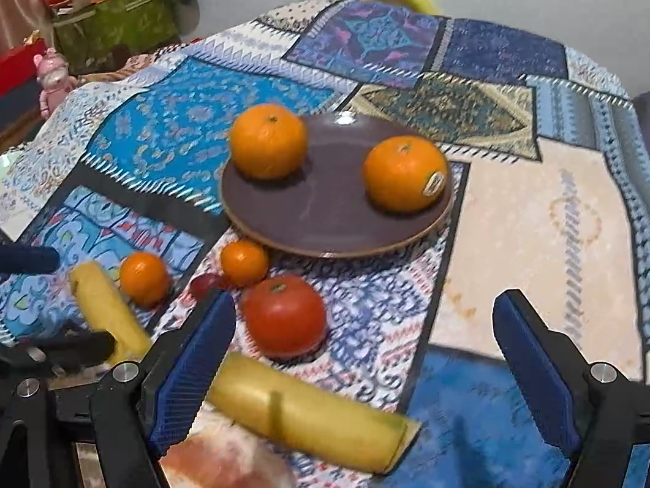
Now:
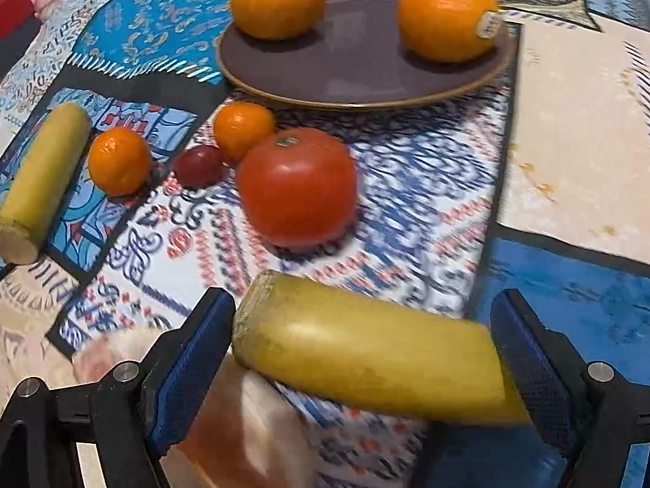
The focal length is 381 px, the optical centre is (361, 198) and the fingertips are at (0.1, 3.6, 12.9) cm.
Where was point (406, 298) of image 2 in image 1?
[358, 393]
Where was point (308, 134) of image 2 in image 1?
[293, 280]
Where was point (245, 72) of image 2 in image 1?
[243, 212]
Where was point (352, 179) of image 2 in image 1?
[324, 314]
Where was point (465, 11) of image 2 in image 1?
[414, 174]
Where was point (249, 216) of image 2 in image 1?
[249, 332]
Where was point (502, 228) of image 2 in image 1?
[429, 345]
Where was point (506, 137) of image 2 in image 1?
[441, 273]
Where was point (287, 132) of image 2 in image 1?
[278, 278]
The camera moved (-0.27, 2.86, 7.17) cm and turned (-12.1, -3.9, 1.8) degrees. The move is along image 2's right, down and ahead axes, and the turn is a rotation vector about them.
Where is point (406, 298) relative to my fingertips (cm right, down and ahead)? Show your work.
Match in image 1: (358, 393)
Lens distortion: too large to triangulate
Depth ≈ 14.6 cm
Right of the camera = (x - centre x) · depth / focal length = (406 - 361) · 14.6 / 381 = 1.7 cm
Down from the camera = (y - centre y) · depth / focal length = (298 - 198) · 14.6 / 381 = 3.8 cm
From the fingertips = (right, down, depth) - fingertips = (1.7, 3.8, 14.6) - (0.1, 3.6, 12.9) = (1.6, 0.2, 1.7) cm
Is that point where the fingertips would close? no
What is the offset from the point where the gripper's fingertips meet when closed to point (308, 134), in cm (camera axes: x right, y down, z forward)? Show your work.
Match in image 1: (293, 280)
Lens distortion: too large to triangulate
Depth ≈ 14.7 cm
Right of the camera = (x - centre x) · depth / focal length = (308 - 361) · 14.7 / 381 = -2.0 cm
Down from the camera = (y - centre y) · depth / focal length = (134 - 198) · 14.7 / 381 = -2.5 cm
From the fingertips = (right, down, depth) - fingertips = (-2.0, -2.5, 14.7) - (0.1, 3.6, 12.9) = (-2.1, -6.1, 1.8) cm
Is that point where the fingertips would close? no
